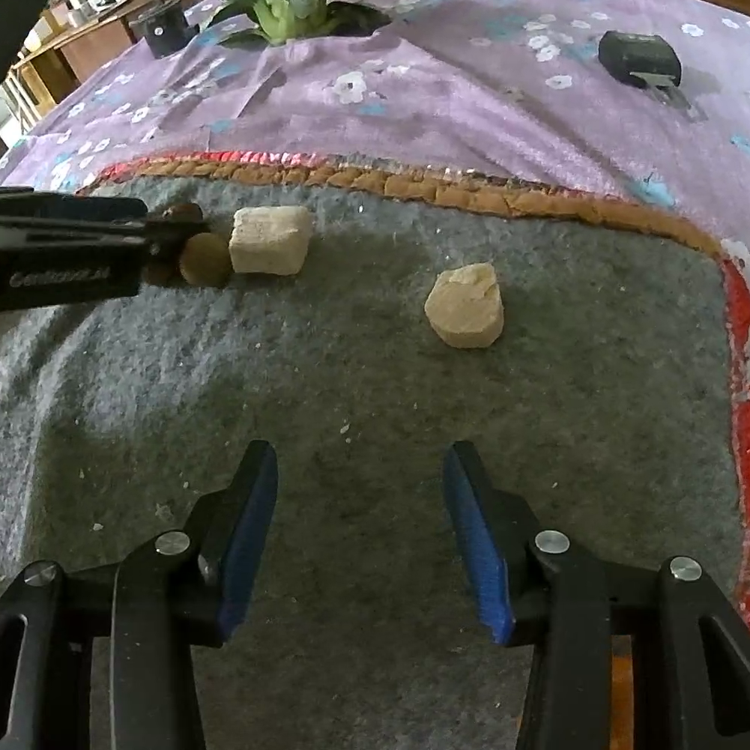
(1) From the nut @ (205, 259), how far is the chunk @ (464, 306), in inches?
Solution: approximately 4.2 inches
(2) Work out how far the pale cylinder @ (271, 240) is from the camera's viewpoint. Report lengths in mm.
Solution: approximately 168 millimeters
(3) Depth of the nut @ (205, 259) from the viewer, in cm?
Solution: approximately 18.2 centimeters
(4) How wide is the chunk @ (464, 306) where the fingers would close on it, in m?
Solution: approximately 0.025 meters
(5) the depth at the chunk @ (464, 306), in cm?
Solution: approximately 14.5 centimeters
